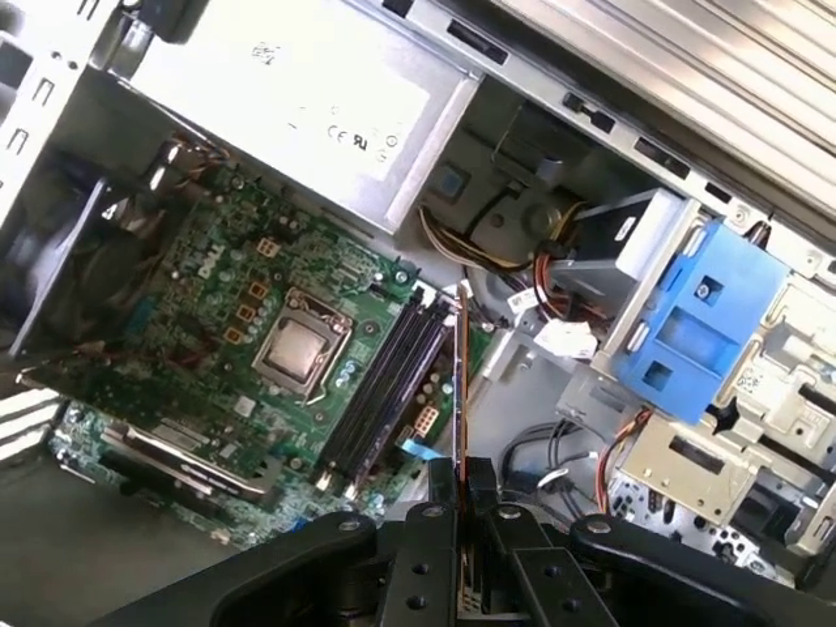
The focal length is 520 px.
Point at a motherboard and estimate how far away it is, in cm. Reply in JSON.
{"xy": [265, 385], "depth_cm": 37.5}
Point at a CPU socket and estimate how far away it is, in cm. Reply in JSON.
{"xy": [308, 336], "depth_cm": 36.7}
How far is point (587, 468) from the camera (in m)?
0.40
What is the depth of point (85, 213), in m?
0.22
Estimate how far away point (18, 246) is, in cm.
22.2
